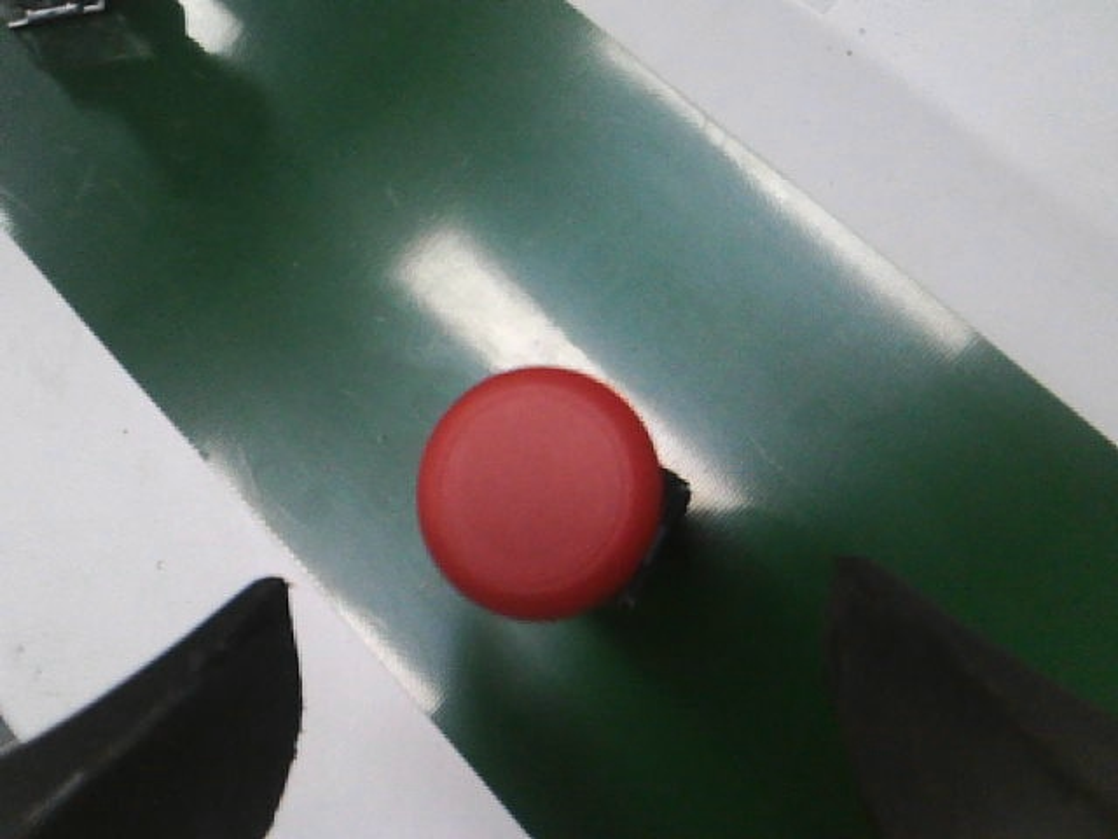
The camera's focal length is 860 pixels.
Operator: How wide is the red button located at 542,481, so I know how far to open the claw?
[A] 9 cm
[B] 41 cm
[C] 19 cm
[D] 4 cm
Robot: [D]
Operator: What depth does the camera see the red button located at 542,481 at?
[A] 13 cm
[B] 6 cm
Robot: [A]
